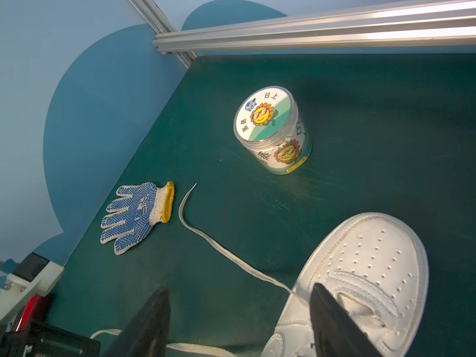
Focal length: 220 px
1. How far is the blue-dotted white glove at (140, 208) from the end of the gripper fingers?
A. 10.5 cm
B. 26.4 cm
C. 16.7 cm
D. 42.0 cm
D.
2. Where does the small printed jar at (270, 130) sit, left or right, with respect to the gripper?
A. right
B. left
A.
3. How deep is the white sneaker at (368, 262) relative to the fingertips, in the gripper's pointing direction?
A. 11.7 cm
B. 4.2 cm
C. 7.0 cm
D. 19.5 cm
C.
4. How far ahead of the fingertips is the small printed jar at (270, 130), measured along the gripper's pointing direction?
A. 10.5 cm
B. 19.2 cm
B.
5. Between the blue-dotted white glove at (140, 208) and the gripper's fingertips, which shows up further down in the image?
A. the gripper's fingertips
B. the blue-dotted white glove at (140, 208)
A.
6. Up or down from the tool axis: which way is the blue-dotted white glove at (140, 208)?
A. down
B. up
A.
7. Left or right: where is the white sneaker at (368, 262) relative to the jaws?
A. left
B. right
B.
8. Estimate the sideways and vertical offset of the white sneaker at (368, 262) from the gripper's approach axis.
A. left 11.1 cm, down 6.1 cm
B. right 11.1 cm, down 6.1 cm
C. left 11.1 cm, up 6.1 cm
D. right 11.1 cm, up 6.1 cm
B.
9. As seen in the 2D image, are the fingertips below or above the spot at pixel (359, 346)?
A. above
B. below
A.
